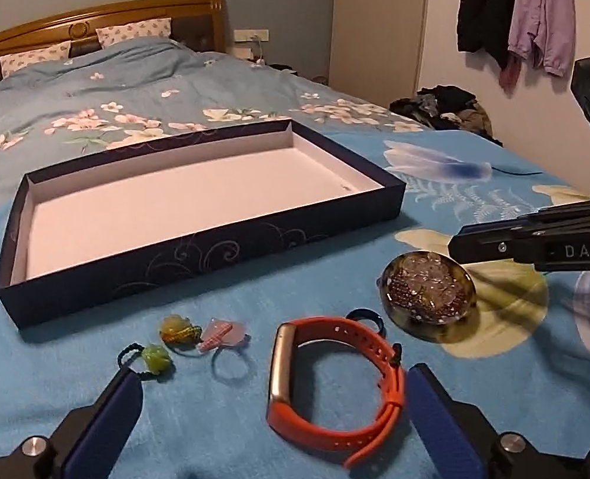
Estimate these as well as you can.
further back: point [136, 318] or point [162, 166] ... Point [162, 166]
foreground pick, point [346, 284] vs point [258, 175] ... Point [346, 284]
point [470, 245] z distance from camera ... 20.6 cm
